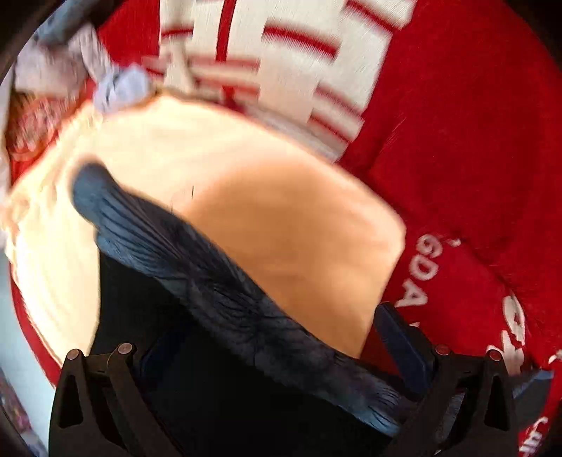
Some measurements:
Depth of the surface at (179, 168) from the viewer? Answer in cm.
20.3 cm

Could you tell me how far apart the surface at (179, 168) and the surface at (352, 253) really are? Answer in cm.
19.6 cm

How far from the camera would you say the surface at (352, 253) is? Answer in cm.
19.6 cm

How far back from the lens is the surface at (128, 184)? Answer in cm.
18.8 cm

What distance separates the surface at (376, 230) from the camera? Answer in cm.
20.7 cm

What is the depth value of the surface at (411, 167)? Answer in cm.
18.3 cm

